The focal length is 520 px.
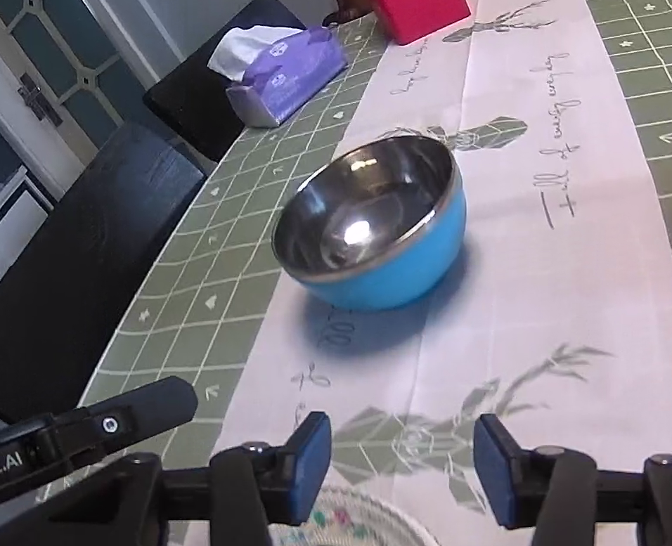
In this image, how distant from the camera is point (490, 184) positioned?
1.262 feet

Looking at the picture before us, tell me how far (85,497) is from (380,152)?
0.32m

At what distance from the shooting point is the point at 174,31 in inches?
47.99

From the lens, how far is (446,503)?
0.761ft

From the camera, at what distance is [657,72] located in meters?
0.38

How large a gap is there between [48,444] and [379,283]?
0.648ft

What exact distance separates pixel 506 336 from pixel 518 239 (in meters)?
0.08

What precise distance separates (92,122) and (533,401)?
188.7cm

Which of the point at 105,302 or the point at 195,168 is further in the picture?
the point at 195,168

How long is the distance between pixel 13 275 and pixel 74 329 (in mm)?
94

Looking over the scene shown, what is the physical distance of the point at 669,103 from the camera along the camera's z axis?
0.35m

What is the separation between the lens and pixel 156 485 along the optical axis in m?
0.08

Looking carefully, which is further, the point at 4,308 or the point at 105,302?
the point at 105,302

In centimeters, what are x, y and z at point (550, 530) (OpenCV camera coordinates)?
(2.9, 3.6, 6.2)

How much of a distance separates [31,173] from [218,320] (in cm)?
177.4

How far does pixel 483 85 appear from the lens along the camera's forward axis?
1.643ft

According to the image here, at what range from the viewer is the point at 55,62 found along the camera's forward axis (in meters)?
1.55

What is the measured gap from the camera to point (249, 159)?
0.65 meters

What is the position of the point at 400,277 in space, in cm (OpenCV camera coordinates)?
(3.6, 0.3, 29.4)

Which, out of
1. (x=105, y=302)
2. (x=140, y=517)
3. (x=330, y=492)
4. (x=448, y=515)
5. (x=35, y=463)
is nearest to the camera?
(x=140, y=517)

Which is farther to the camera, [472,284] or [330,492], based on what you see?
[472,284]

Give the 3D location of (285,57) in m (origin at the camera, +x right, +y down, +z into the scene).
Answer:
(-0.074, -0.291, 0.675)

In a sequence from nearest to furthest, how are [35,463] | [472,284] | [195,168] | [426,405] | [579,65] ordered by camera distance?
[35,463], [426,405], [472,284], [579,65], [195,168]
